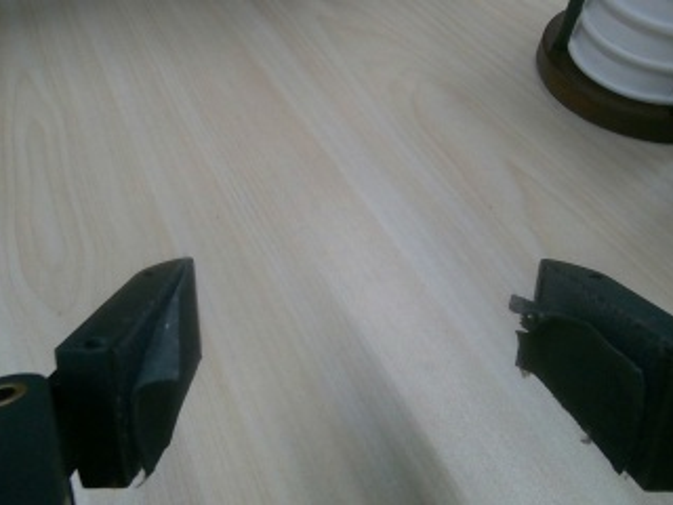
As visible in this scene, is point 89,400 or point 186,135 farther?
point 186,135

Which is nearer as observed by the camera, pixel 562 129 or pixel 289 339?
pixel 289 339

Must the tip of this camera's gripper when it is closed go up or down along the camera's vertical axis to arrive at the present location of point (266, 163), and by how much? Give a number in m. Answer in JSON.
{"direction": "up", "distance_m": 0.049}

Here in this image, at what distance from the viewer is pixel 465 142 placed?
220 mm

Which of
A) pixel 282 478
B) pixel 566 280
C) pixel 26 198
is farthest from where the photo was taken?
pixel 26 198

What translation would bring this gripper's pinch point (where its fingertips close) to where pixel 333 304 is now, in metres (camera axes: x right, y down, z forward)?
(-0.006, 0.013, 0.061)

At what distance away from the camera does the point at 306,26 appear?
0.278 metres

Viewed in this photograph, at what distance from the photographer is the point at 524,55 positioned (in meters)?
0.255

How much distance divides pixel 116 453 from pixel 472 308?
135mm

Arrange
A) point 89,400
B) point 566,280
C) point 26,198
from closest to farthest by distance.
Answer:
point 89,400
point 566,280
point 26,198

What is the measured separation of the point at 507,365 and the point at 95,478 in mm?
133

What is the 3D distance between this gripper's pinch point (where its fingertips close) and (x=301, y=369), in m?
0.061

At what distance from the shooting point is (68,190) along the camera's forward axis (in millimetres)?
208

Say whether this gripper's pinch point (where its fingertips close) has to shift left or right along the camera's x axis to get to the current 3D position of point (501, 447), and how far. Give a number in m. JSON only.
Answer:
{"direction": "right", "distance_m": 0.047}

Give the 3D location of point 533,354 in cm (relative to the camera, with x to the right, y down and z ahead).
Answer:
(4.1, 2.1, 9.6)

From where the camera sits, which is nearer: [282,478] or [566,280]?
[566,280]

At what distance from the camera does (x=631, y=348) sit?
0.072 metres

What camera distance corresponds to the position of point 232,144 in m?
0.223

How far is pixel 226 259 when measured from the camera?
18.6 cm

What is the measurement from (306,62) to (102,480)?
24.0 centimetres

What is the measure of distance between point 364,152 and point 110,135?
13.0 cm

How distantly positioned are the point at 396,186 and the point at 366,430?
0.106m

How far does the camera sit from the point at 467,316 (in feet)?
0.557

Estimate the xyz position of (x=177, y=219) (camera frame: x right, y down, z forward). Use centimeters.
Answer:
(-7.0, -1.4, 19.8)

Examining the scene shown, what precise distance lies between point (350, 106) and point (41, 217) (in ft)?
0.513

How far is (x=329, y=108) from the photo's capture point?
0.773 feet

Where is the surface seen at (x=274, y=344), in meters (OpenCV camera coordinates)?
(-0.023, 0.033, 0.165)
